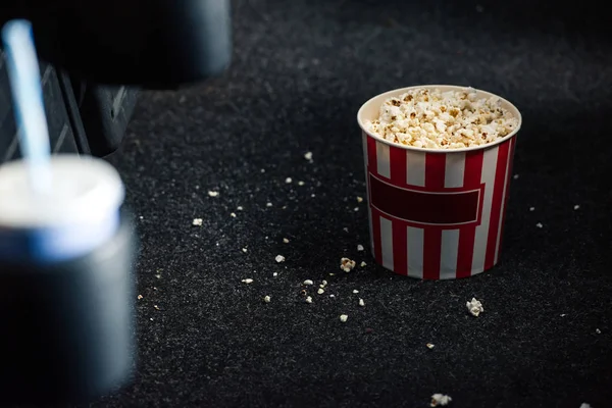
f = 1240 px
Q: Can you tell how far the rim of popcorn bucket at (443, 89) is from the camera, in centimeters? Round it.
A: About 140 centimeters
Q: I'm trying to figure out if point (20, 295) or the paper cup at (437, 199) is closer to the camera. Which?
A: Point (20, 295)
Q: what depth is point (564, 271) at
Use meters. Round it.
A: About 1.37 meters
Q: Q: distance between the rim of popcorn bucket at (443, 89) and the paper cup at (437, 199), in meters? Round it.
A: About 0.17 meters
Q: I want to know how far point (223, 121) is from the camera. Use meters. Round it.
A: About 1.73 meters
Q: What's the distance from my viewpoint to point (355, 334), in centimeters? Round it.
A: About 128 centimeters
